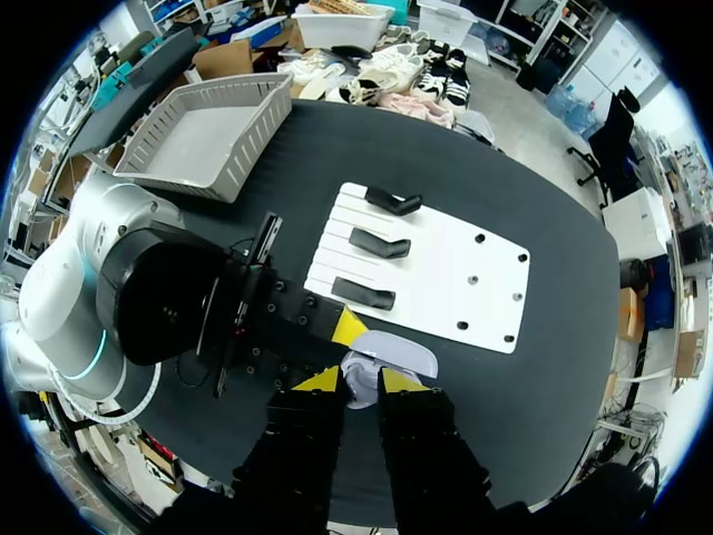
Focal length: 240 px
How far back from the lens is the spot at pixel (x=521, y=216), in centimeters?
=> I'd say 31.5 cm.
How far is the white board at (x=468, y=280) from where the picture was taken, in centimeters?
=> 28.4 cm, roughly.
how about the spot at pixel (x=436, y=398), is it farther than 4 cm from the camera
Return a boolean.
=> True
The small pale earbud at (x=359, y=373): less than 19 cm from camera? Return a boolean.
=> True
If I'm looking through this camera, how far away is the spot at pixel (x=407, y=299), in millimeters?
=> That's 279 mm.
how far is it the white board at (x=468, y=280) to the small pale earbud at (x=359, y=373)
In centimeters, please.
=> About 22.7 cm apart.
